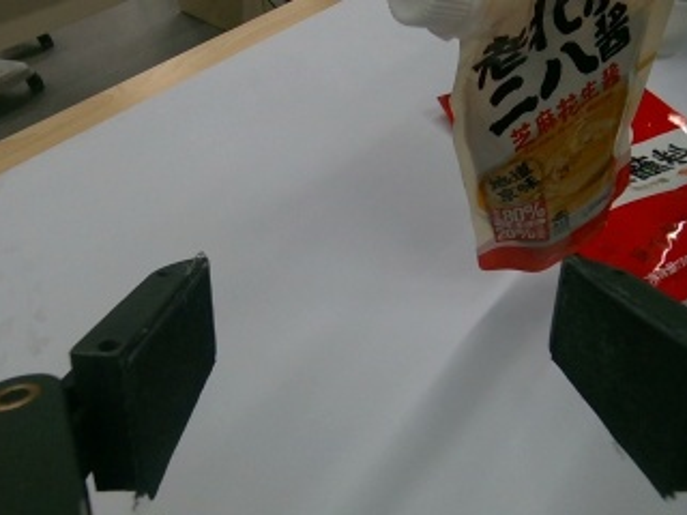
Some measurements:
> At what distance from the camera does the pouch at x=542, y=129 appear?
18.5cm
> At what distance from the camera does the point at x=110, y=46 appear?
178.0cm
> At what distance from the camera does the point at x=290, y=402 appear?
23.5cm
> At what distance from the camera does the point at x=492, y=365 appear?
24.2cm
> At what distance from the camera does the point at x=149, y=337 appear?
7.0cm
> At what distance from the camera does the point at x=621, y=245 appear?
26.6cm
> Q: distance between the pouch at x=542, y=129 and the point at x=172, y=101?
34.2cm
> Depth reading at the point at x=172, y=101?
41.8cm
